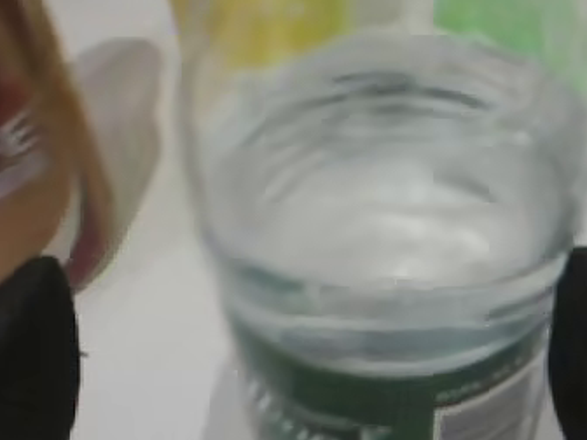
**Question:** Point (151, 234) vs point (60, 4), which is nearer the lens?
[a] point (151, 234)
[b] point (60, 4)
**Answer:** [a]

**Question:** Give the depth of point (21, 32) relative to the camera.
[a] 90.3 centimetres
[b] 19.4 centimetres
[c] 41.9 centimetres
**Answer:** [b]

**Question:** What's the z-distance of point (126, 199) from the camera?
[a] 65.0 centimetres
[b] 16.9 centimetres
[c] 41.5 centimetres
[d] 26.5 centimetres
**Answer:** [d]

